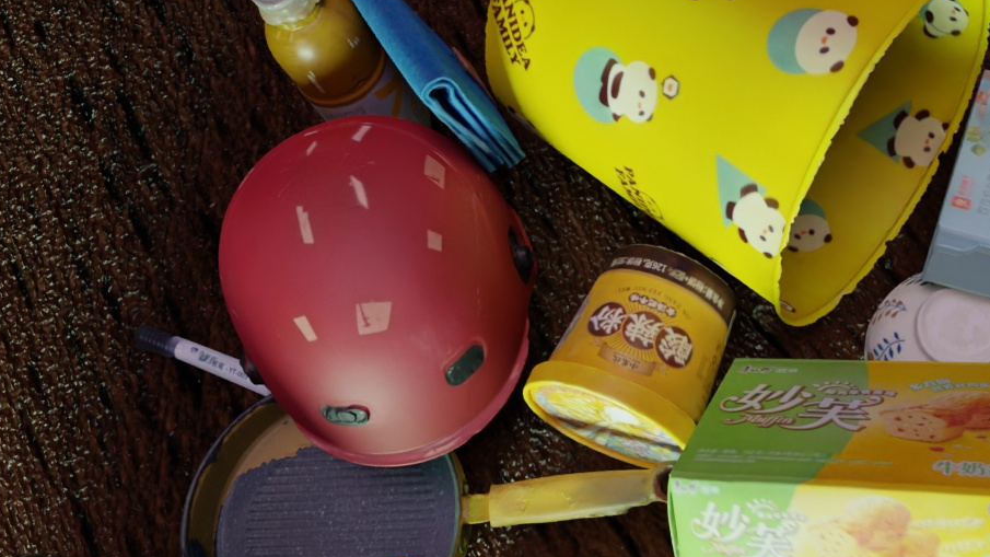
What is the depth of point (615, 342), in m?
0.60
